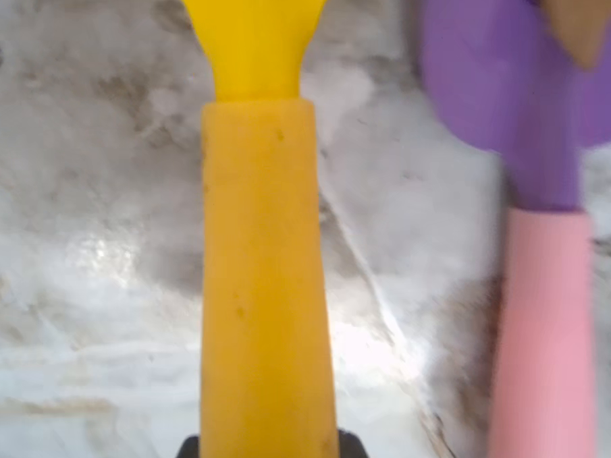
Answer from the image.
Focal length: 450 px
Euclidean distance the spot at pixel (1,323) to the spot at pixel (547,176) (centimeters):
14.4
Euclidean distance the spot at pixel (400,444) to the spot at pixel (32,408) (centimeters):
11.1
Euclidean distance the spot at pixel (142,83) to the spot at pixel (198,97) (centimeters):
1.3
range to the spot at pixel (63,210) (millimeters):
109
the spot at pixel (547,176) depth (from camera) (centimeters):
11.3
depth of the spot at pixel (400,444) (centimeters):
14.8
